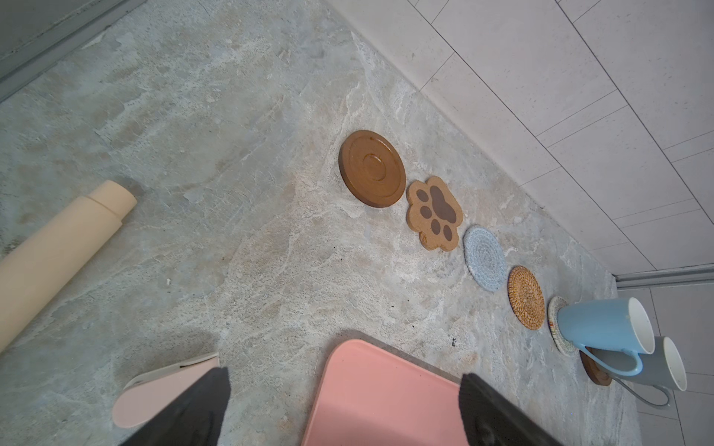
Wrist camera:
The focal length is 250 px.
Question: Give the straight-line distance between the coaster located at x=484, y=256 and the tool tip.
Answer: approximately 412 mm

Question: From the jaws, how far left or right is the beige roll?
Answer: left by 194 mm

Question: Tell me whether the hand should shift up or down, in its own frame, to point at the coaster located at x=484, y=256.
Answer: down

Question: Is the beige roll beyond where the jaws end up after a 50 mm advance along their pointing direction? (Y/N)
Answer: Y

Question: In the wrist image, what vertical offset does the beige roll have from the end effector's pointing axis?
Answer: up by 4 mm

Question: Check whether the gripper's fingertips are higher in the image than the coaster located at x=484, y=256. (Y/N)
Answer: N

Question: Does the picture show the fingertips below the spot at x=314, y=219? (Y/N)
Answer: Y

